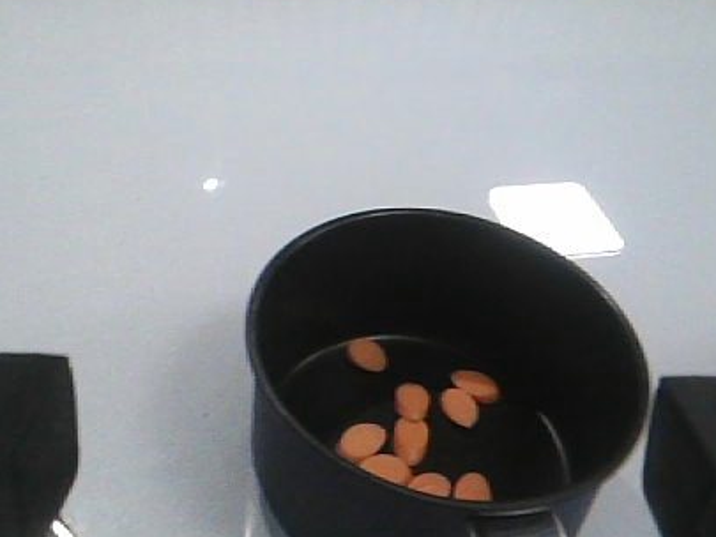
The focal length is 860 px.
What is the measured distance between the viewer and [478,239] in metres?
0.416

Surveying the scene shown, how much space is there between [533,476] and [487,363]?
67 mm

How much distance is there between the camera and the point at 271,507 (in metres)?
0.386

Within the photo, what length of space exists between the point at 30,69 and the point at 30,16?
0.290 feet

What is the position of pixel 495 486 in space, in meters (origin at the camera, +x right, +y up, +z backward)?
(0.063, -0.100, -0.405)

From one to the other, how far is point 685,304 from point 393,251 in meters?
0.209

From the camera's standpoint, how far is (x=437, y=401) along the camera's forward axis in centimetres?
44.0

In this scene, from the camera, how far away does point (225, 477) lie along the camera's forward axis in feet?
1.313

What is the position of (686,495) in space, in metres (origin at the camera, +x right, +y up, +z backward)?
(0.032, -0.022, -0.085)

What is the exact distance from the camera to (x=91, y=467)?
1.302 feet

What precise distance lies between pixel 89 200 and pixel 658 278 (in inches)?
14.13

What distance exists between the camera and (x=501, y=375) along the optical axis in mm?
449

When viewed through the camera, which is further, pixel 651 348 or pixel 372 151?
pixel 372 151

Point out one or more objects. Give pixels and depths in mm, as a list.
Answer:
- pot [446,401]: 437 mm

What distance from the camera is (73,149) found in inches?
22.80

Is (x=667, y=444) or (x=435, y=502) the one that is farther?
(x=435, y=502)

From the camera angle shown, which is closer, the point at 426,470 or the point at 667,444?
the point at 667,444

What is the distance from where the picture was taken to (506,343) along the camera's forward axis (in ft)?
1.442
